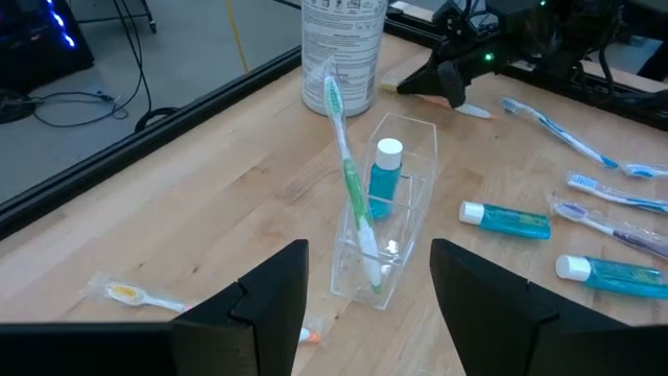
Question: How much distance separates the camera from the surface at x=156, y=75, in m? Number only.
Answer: 2.06

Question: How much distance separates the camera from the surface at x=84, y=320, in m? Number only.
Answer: 0.27

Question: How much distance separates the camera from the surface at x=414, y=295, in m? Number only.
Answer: 0.31

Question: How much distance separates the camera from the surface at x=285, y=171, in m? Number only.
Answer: 0.40

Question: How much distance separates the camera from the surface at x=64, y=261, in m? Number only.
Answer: 0.31

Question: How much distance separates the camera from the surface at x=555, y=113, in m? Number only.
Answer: 0.53

